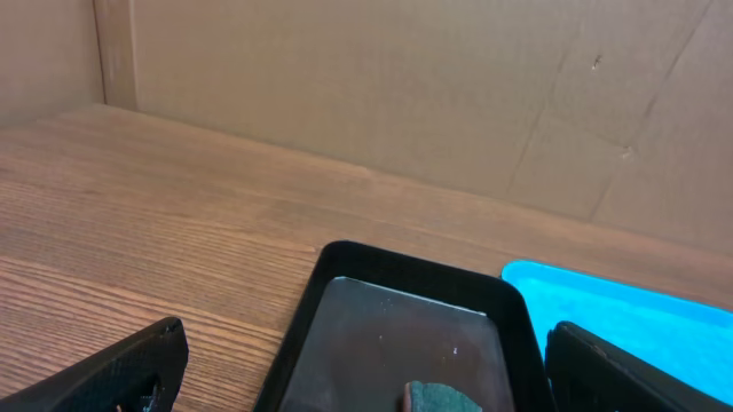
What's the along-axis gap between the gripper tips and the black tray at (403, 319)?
Approximately 0.188 metres

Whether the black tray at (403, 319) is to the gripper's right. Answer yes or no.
Yes

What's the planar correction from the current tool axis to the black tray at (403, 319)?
0.033 metres right, 0.169 metres down

